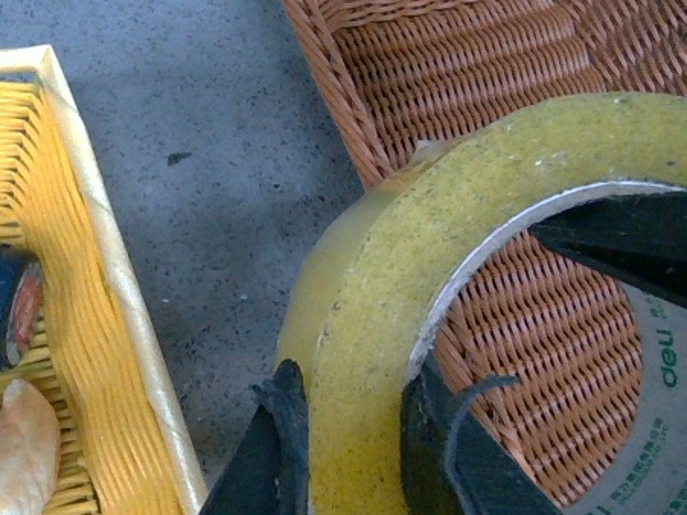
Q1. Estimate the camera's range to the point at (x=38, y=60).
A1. I'd say 22.8 centimetres.

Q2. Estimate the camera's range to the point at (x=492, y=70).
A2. I'd say 37.0 centimetres.

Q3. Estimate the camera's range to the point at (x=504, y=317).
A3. I'd say 31.3 centimetres.

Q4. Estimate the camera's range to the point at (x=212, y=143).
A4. I'd say 31.4 centimetres.

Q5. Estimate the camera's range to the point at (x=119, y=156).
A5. I'd say 29.5 centimetres.

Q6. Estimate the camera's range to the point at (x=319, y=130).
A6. I'd say 33.9 centimetres.

